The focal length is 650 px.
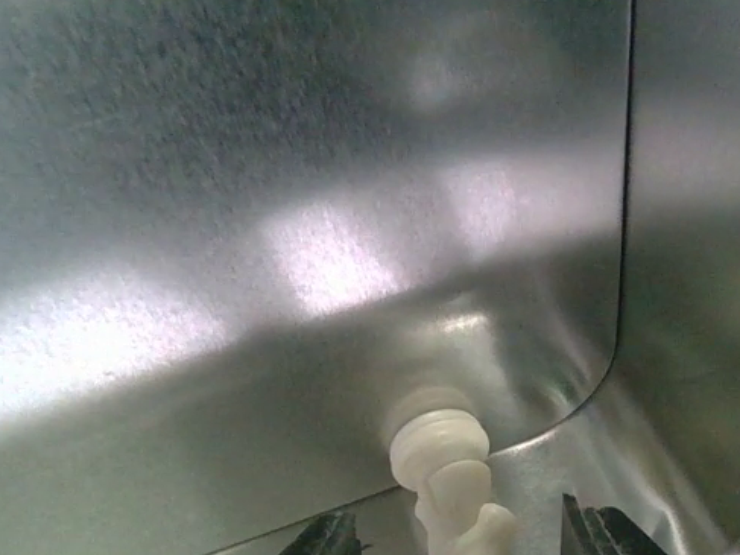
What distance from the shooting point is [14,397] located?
0.094 metres

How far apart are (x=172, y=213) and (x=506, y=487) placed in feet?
0.250

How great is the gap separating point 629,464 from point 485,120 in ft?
0.223

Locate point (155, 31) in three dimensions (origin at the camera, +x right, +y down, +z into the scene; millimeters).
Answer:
(-21, -25, 70)

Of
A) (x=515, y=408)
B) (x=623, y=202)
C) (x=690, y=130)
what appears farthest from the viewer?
(x=515, y=408)

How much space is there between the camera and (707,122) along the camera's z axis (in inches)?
2.76

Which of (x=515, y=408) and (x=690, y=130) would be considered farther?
(x=515, y=408)

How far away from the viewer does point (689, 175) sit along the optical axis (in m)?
0.077

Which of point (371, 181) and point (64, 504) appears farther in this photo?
point (64, 504)

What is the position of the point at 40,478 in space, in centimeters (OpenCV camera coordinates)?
(-4.9, 3.0, 10.4)

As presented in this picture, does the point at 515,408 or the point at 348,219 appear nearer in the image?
the point at 348,219

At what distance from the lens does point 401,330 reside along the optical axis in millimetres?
102

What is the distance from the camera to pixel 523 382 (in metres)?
0.114

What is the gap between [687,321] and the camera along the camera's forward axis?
0.279 ft

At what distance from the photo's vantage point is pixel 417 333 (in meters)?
0.103

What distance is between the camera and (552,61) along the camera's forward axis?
8.1cm

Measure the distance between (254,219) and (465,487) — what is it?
0.178 ft

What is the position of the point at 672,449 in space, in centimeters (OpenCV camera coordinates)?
(5.0, 2.8, 10.0)

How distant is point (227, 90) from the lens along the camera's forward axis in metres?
0.075

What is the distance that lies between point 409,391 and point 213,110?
0.056 m

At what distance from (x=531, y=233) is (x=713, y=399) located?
35 mm

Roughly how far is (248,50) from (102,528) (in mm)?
84

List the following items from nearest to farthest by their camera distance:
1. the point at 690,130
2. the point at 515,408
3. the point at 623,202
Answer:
the point at 690,130 → the point at 623,202 → the point at 515,408
